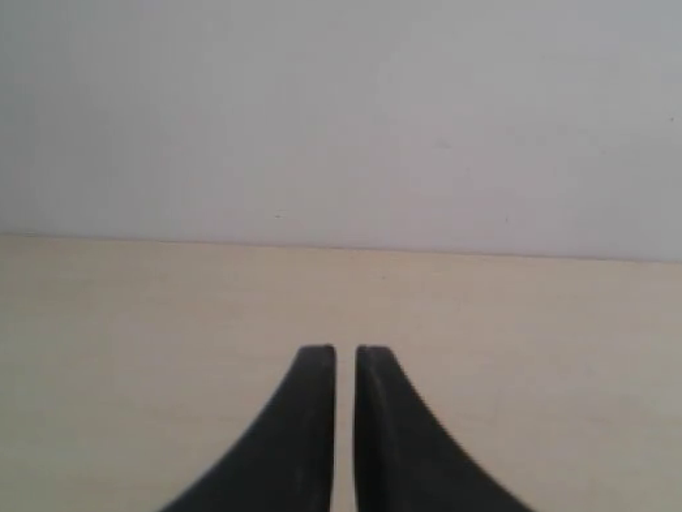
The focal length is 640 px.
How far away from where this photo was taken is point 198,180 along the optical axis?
681 mm

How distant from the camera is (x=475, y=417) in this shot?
466 mm

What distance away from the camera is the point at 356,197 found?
2.275 ft

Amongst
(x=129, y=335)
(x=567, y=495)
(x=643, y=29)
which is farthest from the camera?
(x=643, y=29)

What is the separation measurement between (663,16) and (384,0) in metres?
0.268

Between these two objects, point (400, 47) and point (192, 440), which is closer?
point (192, 440)

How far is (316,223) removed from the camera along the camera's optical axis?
27.87 inches

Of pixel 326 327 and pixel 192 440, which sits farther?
pixel 326 327

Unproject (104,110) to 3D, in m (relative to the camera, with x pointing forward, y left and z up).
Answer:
(0.644, 0.237, 0.147)

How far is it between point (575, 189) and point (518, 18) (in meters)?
0.198

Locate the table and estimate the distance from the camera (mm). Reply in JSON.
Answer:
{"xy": [88, 328], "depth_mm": 544}

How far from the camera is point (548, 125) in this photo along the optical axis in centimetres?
65.9

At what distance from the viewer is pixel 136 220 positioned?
27.68 inches

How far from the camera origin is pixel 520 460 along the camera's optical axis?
43.0 centimetres

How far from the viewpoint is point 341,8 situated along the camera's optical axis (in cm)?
59.8

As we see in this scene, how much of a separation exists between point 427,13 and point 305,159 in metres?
0.189

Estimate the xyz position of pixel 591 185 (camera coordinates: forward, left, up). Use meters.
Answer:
(0.693, -0.271, 0.076)

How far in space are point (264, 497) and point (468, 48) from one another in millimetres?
608
